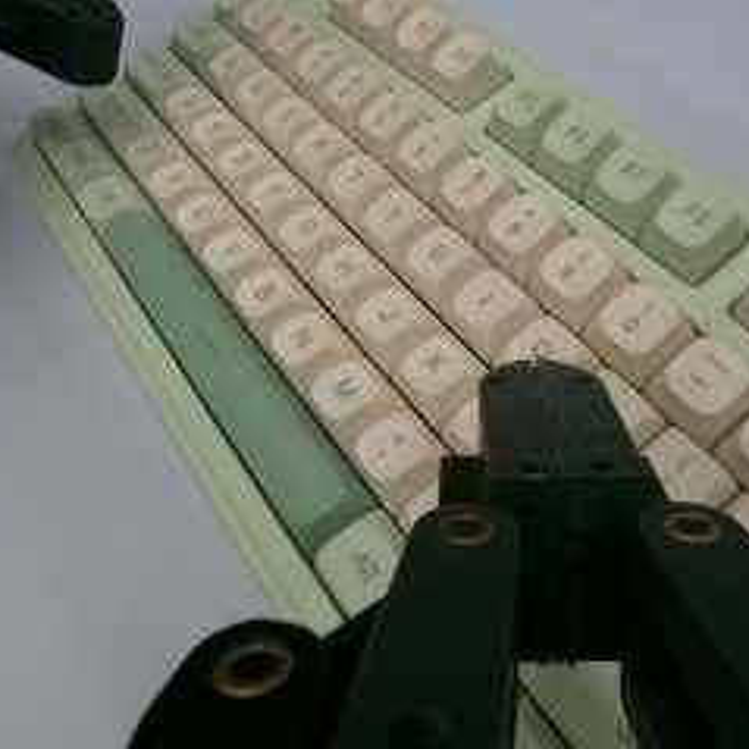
A gripper closing on the green space bar at (302, 474) needs an opening of about 1.7 cm.
In the depth comparison of the green space bar at (302, 474) and the keyboard at (361, 217), the closer one is the green space bar.
